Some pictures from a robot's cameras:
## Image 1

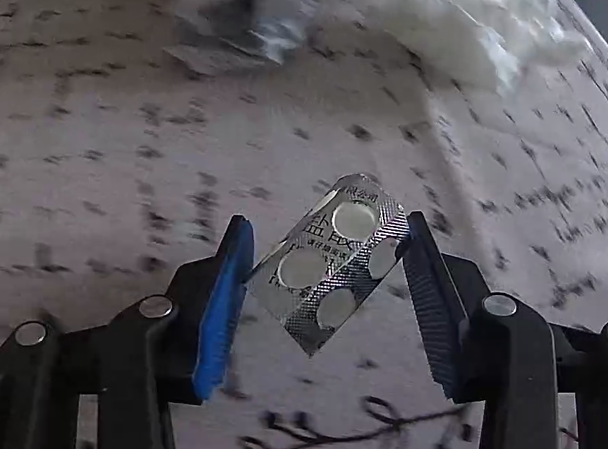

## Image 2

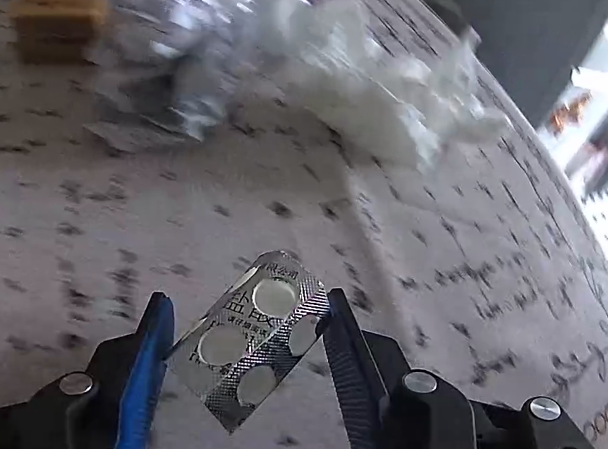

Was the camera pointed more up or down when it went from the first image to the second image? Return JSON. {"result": "up"}
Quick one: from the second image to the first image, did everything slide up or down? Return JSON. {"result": "up"}
